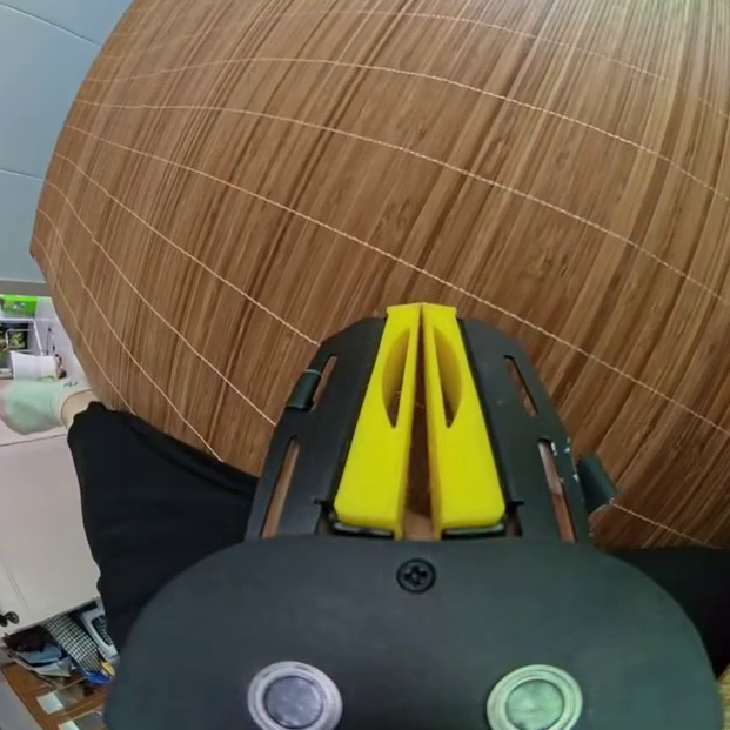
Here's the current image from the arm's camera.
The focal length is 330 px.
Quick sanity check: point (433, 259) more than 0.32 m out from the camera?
no

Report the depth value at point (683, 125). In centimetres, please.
10.9 cm

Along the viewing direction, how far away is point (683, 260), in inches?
5.2 in

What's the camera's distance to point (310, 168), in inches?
9.2 in

